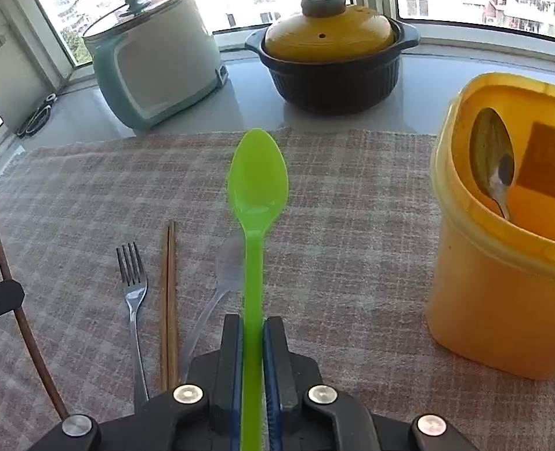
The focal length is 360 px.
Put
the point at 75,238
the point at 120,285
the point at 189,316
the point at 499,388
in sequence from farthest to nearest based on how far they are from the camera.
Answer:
1. the point at 75,238
2. the point at 120,285
3. the point at 189,316
4. the point at 499,388

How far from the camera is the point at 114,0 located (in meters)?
0.537

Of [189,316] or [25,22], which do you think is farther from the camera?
[25,22]

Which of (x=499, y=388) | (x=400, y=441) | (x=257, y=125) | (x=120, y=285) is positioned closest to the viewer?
(x=400, y=441)

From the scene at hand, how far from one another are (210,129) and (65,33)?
1.771ft

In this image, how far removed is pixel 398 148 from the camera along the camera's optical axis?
32.9 cm

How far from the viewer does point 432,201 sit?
11.15 inches

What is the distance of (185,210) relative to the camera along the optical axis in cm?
33.6

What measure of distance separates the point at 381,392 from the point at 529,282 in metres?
0.129

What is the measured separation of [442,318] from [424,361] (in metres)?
0.040

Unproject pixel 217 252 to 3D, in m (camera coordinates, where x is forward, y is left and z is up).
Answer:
(0.298, 0.050, -0.023)

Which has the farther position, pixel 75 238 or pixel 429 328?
pixel 75 238

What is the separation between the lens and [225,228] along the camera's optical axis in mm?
312

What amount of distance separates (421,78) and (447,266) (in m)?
0.338

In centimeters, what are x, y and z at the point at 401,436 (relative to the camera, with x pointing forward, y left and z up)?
(6.7, -2.9, -4.7)

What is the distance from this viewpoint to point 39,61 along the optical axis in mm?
602

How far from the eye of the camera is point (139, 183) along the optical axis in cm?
38.2

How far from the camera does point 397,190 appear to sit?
0.977 ft

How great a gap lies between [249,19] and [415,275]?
0.504 metres

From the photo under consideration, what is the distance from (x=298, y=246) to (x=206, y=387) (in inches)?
8.22

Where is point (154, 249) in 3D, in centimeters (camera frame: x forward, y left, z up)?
(31.6, 11.3, -2.2)

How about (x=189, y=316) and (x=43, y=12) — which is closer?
(x=189, y=316)

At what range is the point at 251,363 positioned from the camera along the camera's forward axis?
108 millimetres
